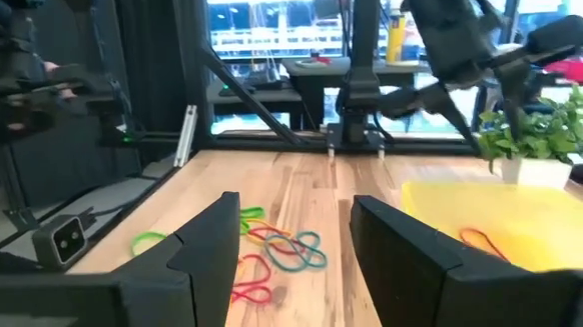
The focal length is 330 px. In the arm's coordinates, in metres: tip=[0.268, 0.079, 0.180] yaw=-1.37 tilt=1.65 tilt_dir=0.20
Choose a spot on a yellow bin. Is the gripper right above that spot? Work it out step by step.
Yellow bin: at (519, 221)
Going straight down, the gripper lands: below the picture
Error right in the picture: about 0.304 m
Error up in the picture: about 0.269 m
Picture right, in the arm's axes = (cos(yaw), sin(yaw)) = (cos(-1.37), sin(-1.37)) = (0.199, -0.980)
Picture up, in the arm's axes = (-sin(yaw), cos(yaw)) = (0.980, 0.199)
Move = error right * picture right + error up * picture up = 0.304 * (0.199, -0.980) + 0.269 * (0.980, 0.199) = (0.324, -0.244) m
Target = tip + move = (0.268, 0.079) + (0.324, -0.244) = (0.592, -0.165) m
Length of the move = sqrt(0.324^2 + (-0.244)^2) = 0.406 m
Lined up (within 0.02 m)? 0.406 >= 0.02, so no
